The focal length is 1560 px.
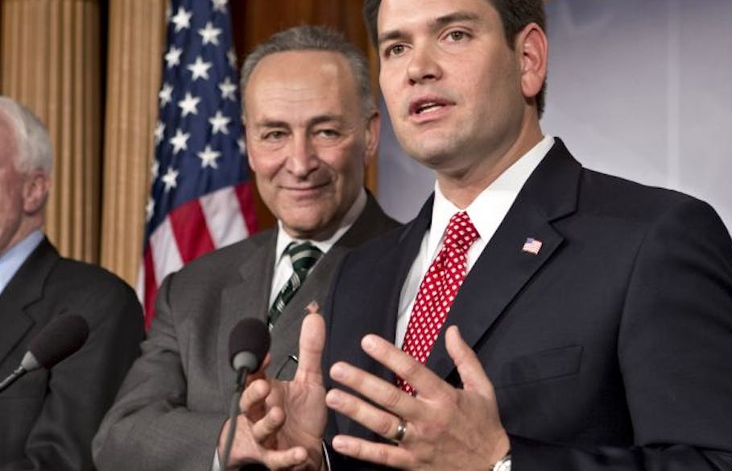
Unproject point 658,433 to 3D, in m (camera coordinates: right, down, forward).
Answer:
(0.40, 0.27, 2.12)

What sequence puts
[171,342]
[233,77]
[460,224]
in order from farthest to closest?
[233,77] > [171,342] > [460,224]

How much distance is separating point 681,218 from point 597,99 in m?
2.78

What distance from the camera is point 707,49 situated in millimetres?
4763

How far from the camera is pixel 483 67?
252 centimetres

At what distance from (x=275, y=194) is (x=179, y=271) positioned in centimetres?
30

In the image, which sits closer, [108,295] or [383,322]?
[383,322]

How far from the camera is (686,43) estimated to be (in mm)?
4823

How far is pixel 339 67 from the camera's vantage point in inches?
141

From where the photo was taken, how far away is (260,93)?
353 centimetres

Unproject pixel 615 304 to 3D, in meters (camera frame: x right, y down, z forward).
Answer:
(0.36, 0.10, 2.25)

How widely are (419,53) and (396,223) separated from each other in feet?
3.64

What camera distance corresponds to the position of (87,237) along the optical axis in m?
6.04

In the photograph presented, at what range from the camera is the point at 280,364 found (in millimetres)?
3209

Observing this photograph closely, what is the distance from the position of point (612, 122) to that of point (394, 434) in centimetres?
320

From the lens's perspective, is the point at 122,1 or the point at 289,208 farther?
the point at 122,1

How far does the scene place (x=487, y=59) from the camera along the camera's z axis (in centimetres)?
252

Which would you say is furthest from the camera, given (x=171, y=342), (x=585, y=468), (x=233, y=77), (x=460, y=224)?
(x=233, y=77)

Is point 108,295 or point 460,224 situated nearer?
point 460,224

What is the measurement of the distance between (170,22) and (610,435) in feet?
11.6

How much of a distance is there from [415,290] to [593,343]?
1.34ft

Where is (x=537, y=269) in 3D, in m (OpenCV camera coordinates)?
(0.26, 0.05, 2.34)

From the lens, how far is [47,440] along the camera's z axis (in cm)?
353
